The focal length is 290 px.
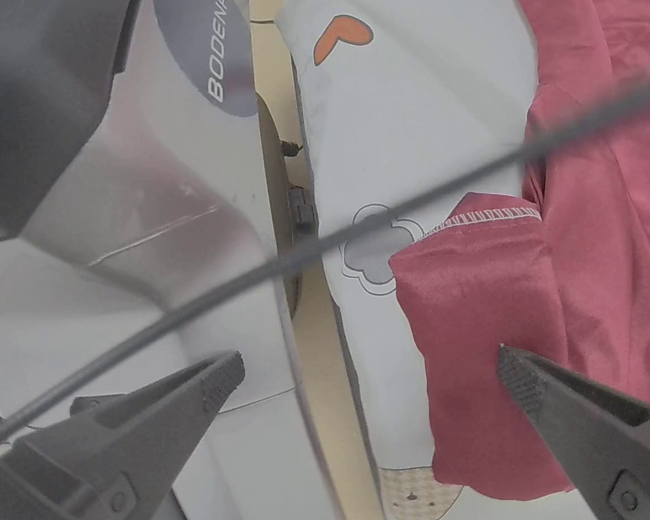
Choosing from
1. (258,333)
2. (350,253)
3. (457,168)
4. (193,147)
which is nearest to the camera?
(193,147)

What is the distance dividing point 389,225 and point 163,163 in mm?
107

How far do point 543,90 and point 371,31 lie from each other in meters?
0.112

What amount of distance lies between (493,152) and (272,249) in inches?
4.73

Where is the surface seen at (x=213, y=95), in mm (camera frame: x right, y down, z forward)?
(-44, -60, 97)

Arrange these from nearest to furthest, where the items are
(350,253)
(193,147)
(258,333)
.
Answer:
(193,147) < (258,333) < (350,253)

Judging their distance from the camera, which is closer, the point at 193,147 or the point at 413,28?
the point at 193,147

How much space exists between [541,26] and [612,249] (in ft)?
0.444

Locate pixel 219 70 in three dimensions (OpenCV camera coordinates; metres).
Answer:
(-0.045, -0.074, 0.100)

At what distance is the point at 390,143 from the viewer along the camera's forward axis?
14.7 cm

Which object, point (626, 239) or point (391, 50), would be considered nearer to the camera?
point (626, 239)

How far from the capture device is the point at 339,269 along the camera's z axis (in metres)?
0.163

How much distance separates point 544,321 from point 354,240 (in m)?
0.099

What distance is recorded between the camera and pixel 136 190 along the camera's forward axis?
0.072 metres

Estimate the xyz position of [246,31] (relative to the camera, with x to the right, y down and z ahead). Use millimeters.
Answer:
(-45, -115, 122)

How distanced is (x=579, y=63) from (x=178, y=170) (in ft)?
0.615

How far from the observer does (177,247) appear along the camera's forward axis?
0.291ft

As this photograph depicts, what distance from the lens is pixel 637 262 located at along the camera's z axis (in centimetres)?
8.8

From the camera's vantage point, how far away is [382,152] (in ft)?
0.486

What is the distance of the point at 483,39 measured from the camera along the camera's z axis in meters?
0.128

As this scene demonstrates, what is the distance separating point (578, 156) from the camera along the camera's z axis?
93 mm

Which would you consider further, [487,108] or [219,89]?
[487,108]

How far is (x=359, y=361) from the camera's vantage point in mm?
159
